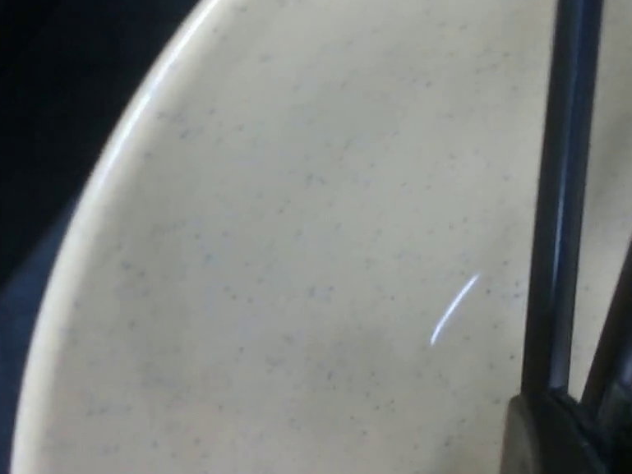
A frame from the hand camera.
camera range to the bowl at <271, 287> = 12.8 centimetres
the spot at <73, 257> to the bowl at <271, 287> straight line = 4.2 centimetres
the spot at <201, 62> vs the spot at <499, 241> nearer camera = the spot at <201, 62>
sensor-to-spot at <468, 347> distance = 16.3 centimetres
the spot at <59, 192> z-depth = 17.3 centimetres
